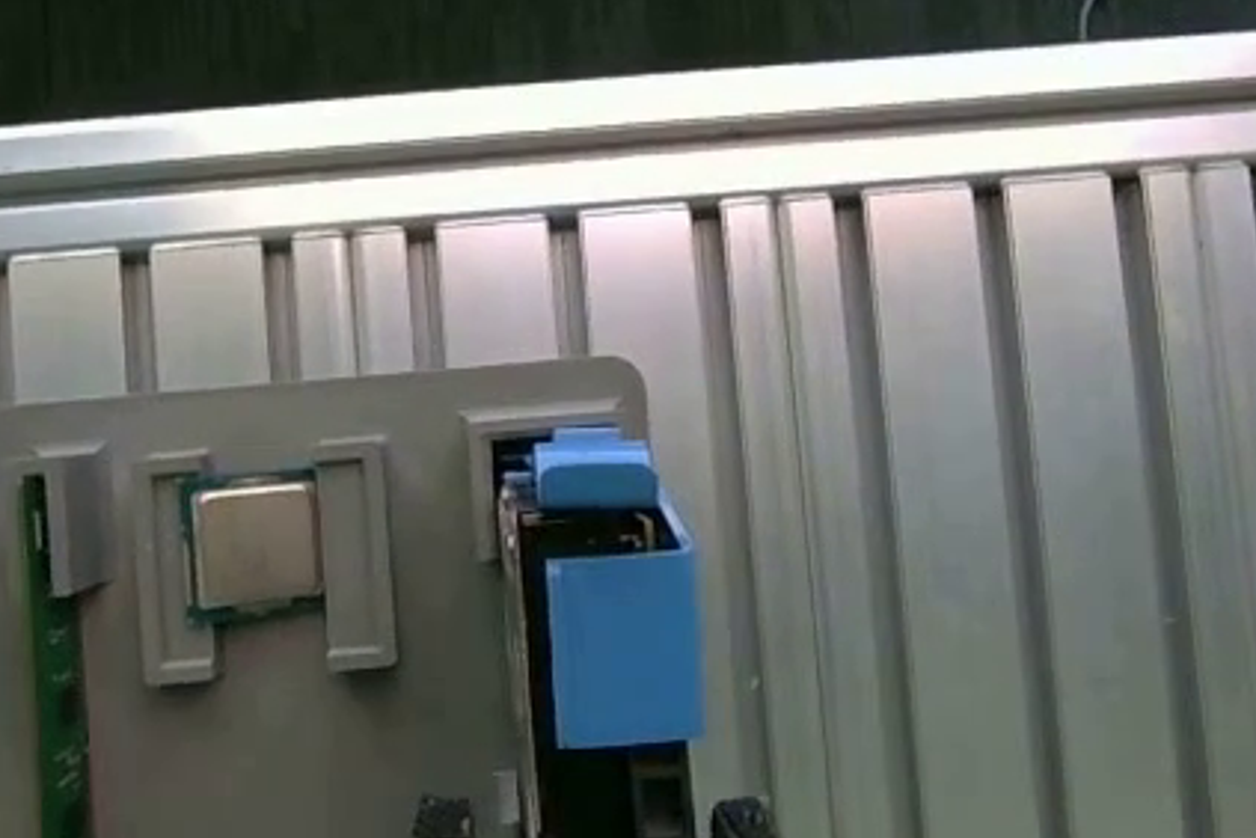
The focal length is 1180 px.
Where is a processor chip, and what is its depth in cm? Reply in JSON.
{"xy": [253, 545], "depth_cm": 29.8}
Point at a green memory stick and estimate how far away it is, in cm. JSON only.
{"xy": [48, 681], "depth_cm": 28.4}
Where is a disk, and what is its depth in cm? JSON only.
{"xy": [613, 634], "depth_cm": 16.0}
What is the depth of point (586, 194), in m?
0.322
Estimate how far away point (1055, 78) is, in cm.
32.5
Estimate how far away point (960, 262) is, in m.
0.322
